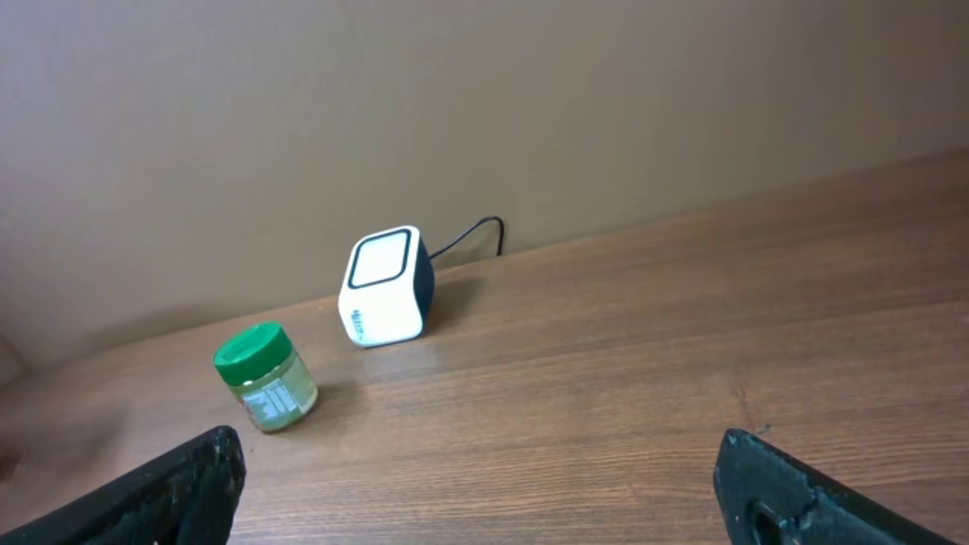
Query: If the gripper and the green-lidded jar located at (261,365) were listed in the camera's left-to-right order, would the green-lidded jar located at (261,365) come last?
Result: no
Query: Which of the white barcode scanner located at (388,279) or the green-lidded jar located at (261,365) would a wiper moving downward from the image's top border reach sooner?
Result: the white barcode scanner
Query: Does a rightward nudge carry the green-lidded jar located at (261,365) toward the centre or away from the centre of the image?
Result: toward the centre
